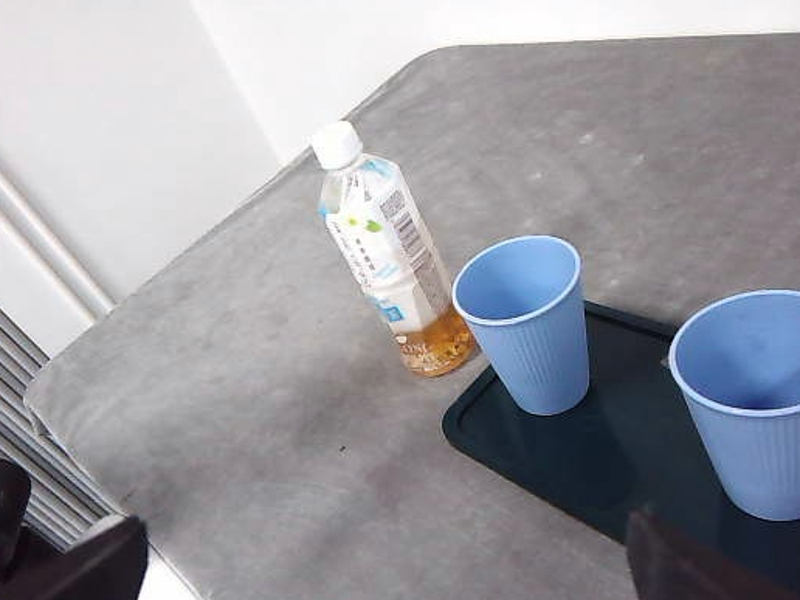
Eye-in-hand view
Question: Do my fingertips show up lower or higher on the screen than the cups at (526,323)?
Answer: lower

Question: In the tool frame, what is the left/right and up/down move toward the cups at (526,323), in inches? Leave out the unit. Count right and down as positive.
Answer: [3.3, 2.2]

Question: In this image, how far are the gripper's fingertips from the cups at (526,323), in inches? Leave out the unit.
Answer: 12.3

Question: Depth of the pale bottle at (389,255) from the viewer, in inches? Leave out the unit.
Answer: 19.5

